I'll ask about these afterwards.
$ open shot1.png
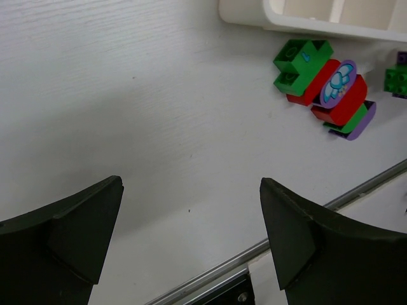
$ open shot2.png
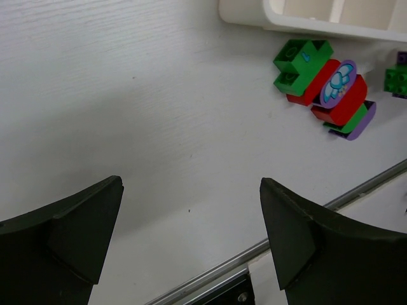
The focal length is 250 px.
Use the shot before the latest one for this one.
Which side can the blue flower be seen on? Right
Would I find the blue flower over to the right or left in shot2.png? Right
